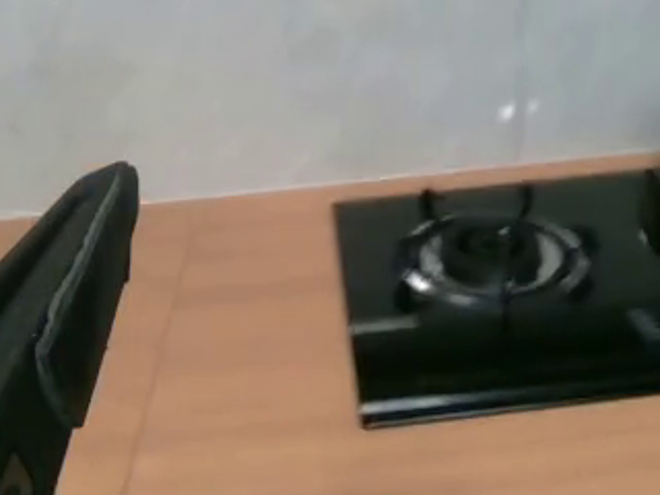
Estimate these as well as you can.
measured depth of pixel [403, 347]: 26.1 in.
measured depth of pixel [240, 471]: 22.0 in.
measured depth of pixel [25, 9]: 32.8 in.
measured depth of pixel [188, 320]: 28.9 in.
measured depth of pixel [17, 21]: 33.1 in.
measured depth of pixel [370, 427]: 23.1 in.
